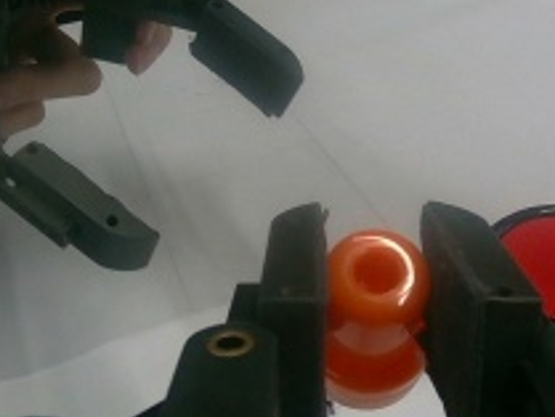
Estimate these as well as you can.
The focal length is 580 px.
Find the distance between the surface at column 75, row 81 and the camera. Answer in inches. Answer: approximately 9.0 inches
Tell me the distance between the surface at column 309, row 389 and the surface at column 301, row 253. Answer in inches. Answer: approximately 0.8 inches
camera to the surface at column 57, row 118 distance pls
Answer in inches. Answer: approximately 14.4 inches
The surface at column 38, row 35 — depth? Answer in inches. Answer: approximately 8.6 inches
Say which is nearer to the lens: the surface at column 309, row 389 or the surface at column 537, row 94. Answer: the surface at column 309, row 389
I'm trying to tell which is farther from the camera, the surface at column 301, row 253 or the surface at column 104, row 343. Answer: the surface at column 104, row 343
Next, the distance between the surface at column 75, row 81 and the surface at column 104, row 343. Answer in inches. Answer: approximately 4.0 inches
